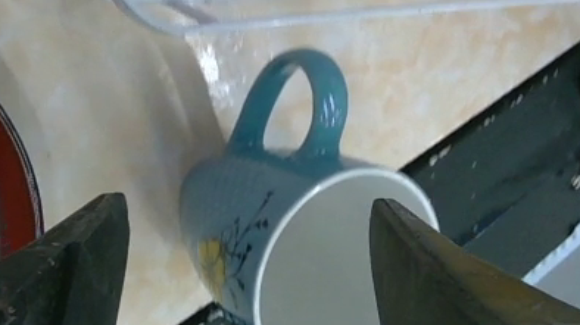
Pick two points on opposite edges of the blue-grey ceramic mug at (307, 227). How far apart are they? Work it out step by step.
Physical span ≈ 7.8 cm
Edge pixels: (212, 292), (391, 171)
Apparent span = √((391 - 212)² + (292 - 171)²) = 216 px
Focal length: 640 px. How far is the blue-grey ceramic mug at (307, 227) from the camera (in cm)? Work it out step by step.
Distance = focal length · physical span / apparent span = 640 · 7.8 / 216 = 23.1 cm
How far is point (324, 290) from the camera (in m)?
0.246
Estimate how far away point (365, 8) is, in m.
0.333
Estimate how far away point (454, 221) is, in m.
0.386
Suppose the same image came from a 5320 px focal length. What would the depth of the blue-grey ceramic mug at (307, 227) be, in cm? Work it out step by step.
Distance = focal length · physical span / apparent span = 5320 · 7.8 / 216 = 192.1 cm
